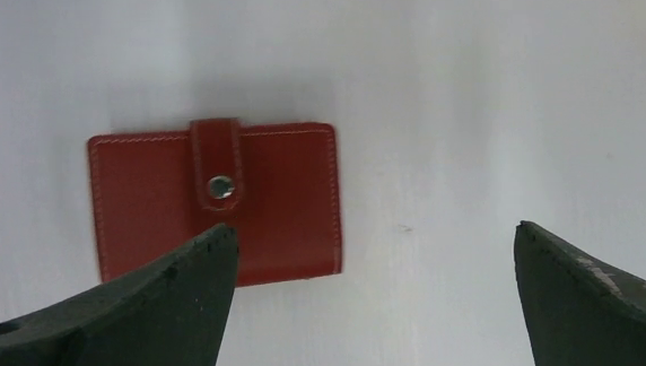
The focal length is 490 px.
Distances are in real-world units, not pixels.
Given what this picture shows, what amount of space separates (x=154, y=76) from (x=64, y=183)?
0.200 ft

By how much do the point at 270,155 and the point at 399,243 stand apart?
85mm

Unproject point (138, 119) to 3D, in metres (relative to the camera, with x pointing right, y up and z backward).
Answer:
(-0.082, 0.029, -0.230)

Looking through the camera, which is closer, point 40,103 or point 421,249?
point 40,103

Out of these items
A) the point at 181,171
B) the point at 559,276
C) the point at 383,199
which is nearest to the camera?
the point at 559,276

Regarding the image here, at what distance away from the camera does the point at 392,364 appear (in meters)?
0.263

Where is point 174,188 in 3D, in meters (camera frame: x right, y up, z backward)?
(-0.062, -0.002, -0.215)

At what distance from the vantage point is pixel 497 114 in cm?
26.0

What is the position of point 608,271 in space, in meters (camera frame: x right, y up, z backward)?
(0.060, -0.019, -0.097)

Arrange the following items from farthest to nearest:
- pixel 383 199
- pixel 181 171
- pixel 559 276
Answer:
pixel 383 199 > pixel 181 171 > pixel 559 276

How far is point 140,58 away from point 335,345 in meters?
0.168

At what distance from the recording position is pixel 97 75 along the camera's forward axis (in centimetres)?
22.6

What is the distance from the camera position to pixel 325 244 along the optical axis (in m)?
0.230

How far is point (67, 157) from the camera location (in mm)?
227

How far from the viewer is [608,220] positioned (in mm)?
279

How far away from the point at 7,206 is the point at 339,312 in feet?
0.515

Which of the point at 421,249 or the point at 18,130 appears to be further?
the point at 421,249

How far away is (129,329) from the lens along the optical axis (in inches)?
3.50

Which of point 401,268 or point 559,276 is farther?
point 401,268

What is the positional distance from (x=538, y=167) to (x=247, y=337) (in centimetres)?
18.2

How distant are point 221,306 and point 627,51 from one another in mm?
272

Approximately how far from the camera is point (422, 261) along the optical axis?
260 mm

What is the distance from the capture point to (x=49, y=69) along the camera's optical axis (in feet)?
0.730
